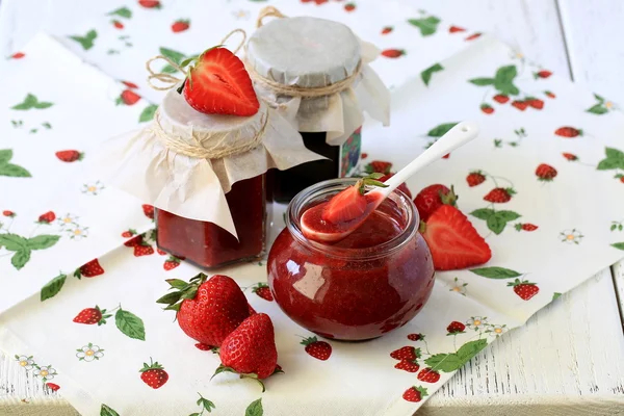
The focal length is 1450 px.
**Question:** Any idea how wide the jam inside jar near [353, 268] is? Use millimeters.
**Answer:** I'd put it at 79 mm.

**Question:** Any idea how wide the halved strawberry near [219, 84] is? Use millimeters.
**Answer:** I'd put it at 33 mm.

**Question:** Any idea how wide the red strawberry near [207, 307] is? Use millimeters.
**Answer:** I'd put it at 34 mm.

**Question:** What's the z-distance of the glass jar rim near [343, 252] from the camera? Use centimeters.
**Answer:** About 69.7 cm from the camera.

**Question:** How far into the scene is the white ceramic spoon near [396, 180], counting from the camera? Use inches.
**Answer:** Its depth is about 28.3 in.

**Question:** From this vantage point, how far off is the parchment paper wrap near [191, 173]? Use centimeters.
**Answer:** I'd estimate 73.3 cm.

